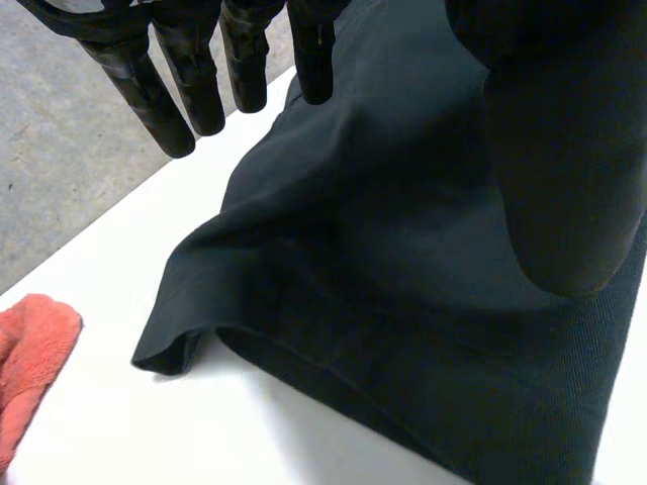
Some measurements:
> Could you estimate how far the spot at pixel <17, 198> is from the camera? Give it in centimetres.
About 53.2 centimetres.
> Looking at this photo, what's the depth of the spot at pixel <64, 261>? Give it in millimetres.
About 503 millimetres.
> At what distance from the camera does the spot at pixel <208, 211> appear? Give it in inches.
About 15.5 inches.
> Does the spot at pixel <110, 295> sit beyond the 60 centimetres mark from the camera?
Nope.
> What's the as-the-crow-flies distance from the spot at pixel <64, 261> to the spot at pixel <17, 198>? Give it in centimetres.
About 12.1 centimetres.
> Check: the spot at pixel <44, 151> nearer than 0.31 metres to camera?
Nope.
